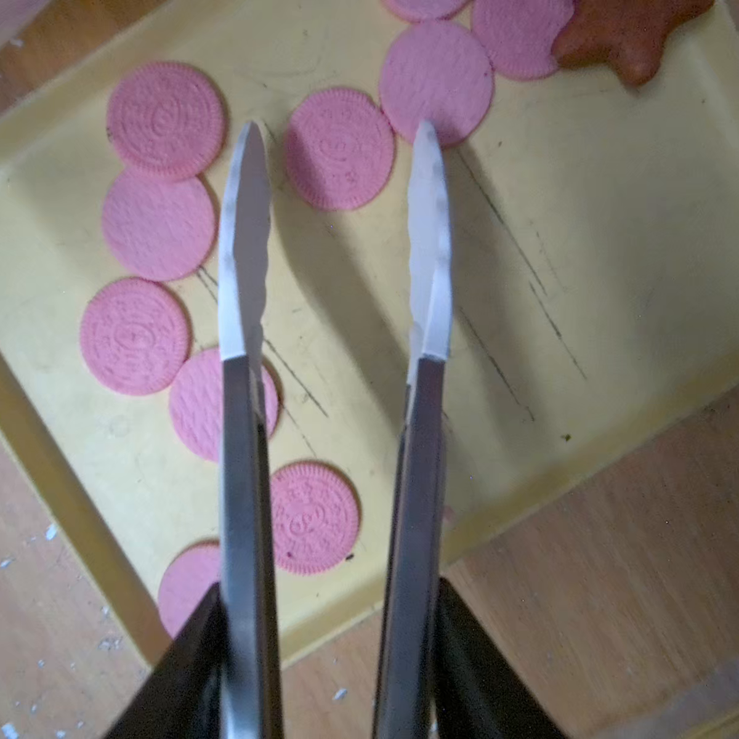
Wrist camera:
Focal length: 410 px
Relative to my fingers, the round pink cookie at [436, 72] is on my right.
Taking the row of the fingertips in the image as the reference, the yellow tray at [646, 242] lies above it.
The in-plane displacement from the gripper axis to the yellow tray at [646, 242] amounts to 13.0 centimetres to the right and 5.5 centimetres up.
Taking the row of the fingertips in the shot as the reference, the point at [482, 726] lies below it.
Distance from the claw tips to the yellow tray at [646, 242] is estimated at 17.7 centimetres.
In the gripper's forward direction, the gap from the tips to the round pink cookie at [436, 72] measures 12.6 centimetres.
